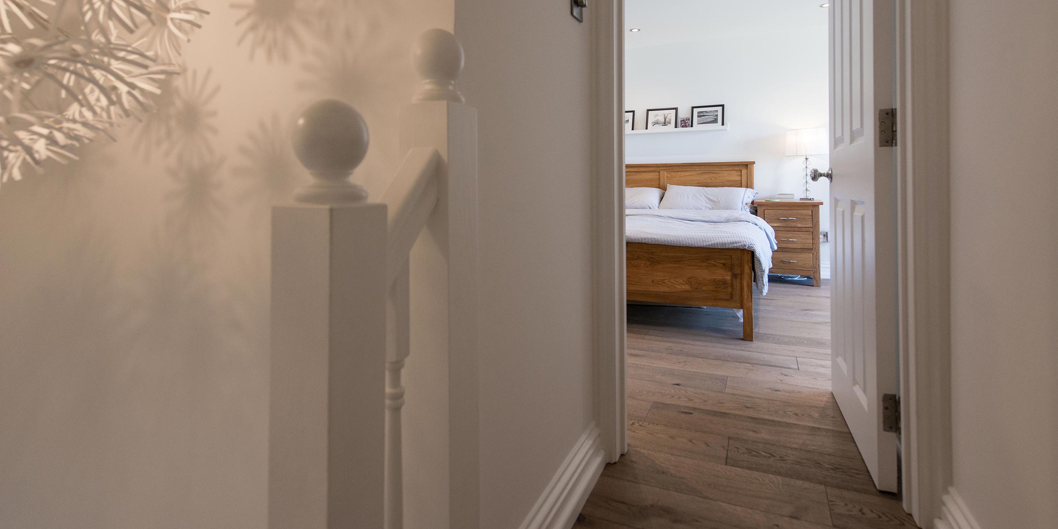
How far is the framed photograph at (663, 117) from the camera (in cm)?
580.5
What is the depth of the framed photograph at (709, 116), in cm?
562.9
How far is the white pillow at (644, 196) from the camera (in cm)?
532.4
